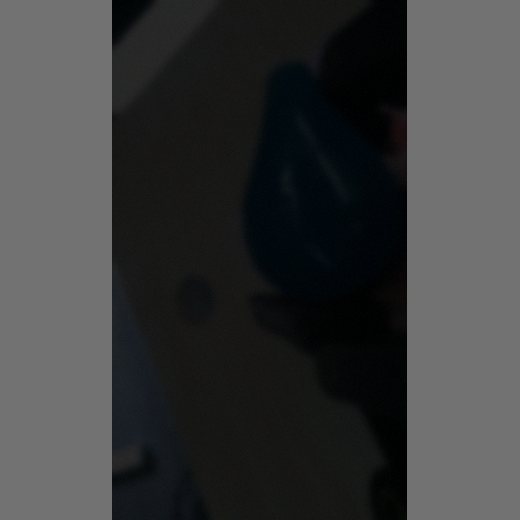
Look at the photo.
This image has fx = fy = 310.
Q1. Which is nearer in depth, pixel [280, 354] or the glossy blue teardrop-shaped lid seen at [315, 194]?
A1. the glossy blue teardrop-shaped lid seen at [315, 194]

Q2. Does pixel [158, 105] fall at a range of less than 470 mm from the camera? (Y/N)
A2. Y

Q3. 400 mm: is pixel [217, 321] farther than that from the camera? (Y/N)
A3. N

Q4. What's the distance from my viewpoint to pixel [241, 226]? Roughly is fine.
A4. 293 mm

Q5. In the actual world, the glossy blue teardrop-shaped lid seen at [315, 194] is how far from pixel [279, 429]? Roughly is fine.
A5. 254 mm

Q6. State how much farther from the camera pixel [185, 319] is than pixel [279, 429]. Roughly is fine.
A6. 55 mm

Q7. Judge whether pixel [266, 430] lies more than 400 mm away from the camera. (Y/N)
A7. N

